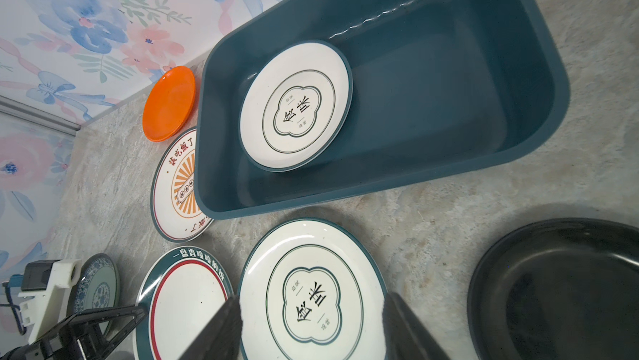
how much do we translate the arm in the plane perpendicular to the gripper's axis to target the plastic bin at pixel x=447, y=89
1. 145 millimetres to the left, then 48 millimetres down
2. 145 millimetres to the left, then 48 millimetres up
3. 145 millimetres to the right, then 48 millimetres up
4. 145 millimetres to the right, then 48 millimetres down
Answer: 3. 145 millimetres to the right, then 48 millimetres up
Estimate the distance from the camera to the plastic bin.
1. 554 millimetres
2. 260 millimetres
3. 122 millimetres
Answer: 2. 260 millimetres
